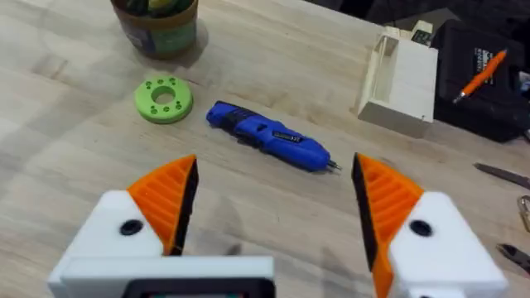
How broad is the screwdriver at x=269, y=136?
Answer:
5.2 centimeters
